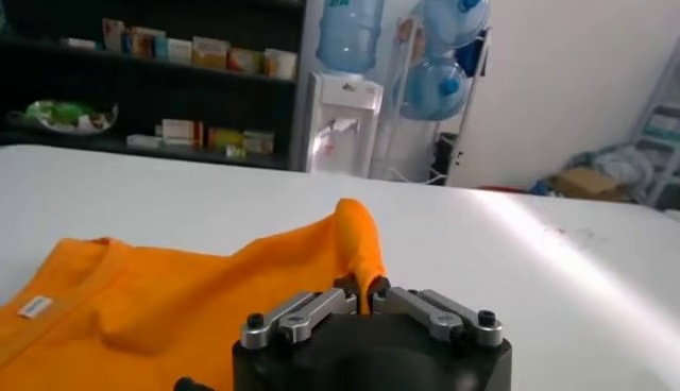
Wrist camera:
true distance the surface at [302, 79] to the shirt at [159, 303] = 151.9 cm.
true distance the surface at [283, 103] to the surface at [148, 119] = 65.7 cm.
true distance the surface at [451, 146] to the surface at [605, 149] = 116.3 cm.
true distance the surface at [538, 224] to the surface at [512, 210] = 5.1 cm.
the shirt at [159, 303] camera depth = 26.0 cm.
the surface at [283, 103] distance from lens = 175.3 cm.
